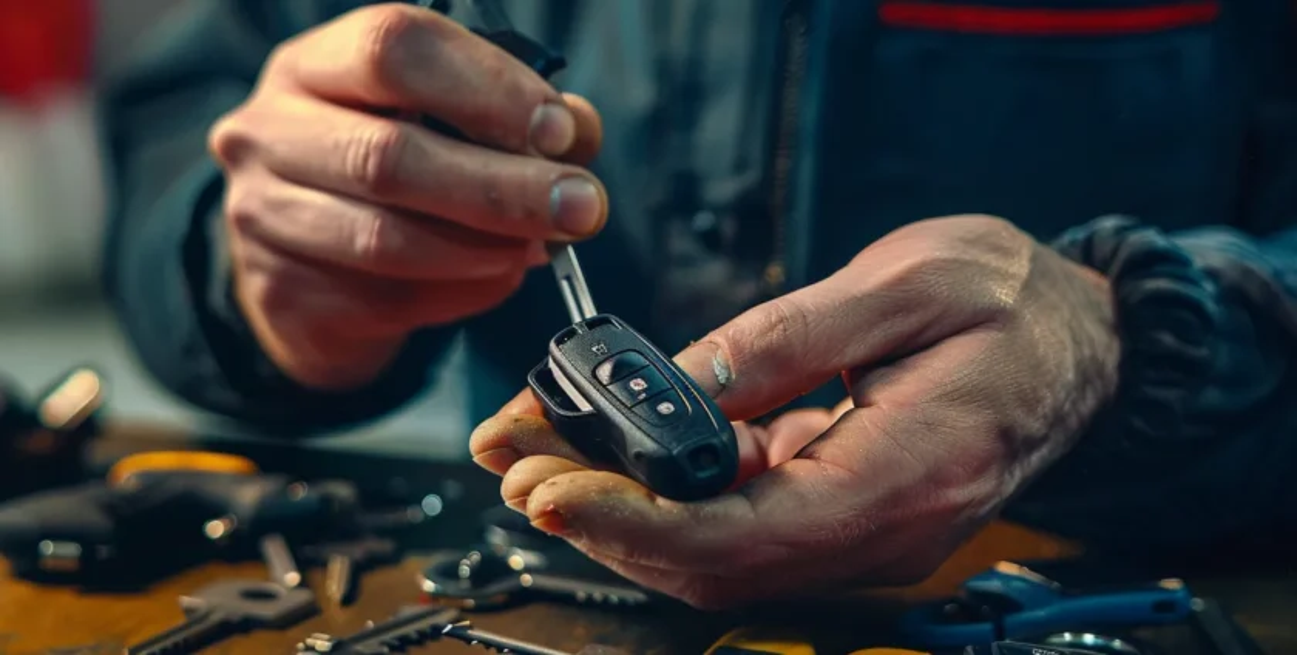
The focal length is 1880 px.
[INFO] grip width for the car key fob at column 635, row 410: 0.034m
[INFO] the key blade at column 572, row 281 physical width: 0.009m
[INFO] closest between the car key fob at column 635, row 410 and the key blade at column 572, row 281: the car key fob
[INFO] the car key fob at column 635, row 410 ↔ the key blade at column 572, row 281 distance: 0.124m
